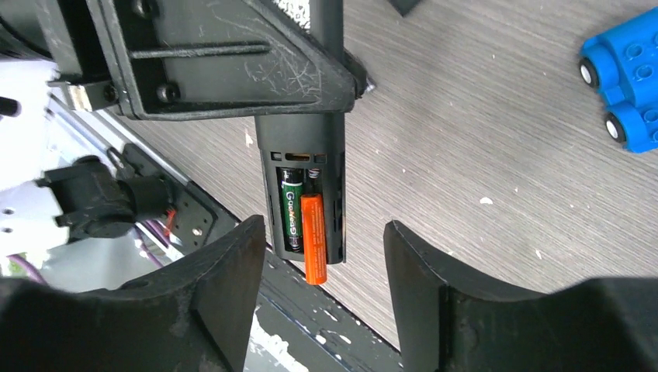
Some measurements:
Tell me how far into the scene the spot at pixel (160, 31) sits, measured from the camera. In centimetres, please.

Depth: 12.5 centimetres.

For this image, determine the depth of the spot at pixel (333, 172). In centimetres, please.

14.8 centimetres, roughly.

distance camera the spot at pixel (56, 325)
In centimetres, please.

Looks like 3.9 centimetres.

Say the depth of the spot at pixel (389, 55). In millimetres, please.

About 337 millimetres from the camera.

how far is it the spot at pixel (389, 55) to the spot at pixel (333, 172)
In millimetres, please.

Approximately 234 millimetres.

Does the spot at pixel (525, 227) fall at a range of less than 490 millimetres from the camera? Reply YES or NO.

YES

